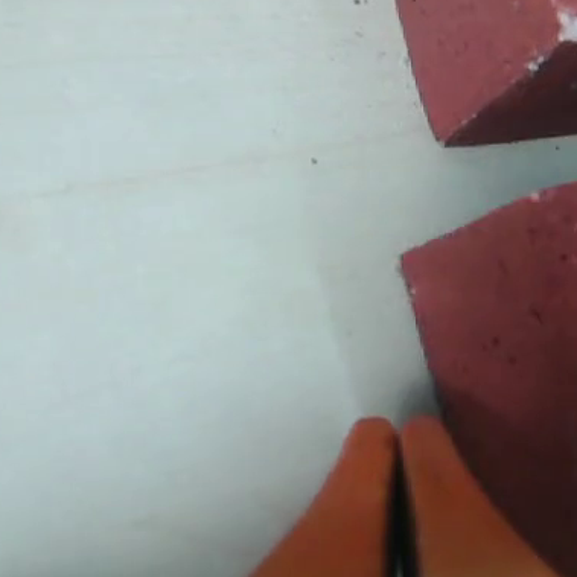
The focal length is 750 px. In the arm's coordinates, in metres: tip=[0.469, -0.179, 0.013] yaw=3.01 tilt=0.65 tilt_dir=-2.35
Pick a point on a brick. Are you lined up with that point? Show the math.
Brick: at (538, 41)
Where the gripper would land if it went straight down: (343, 464)
Error right in the image ≈ 0.018 m
Error up in the image ≈ 0.070 m
Image right, in the arm's axes = (cos(yaw), sin(yaw)) = (cos(3.01), sin(3.01)) = (-0.991, 0.131)
Image up, in the arm's axes = (-sin(yaw), cos(yaw)) = (-0.131, -0.991)
Move = error right × image right + error up × image up = 0.018 × (-0.991, 0.131) + 0.070 × (-0.131, -0.991) = (-0.027, -0.067) m
Target = tip + move = (0.469, -0.179) + (-0.027, -0.067) = (0.442, -0.246) m
Distance to move = √((-0.027)² + (-0.067)²) = 0.072 m
Lined up (within 0.02 m)? 0.072 ≥ 0.02, so no
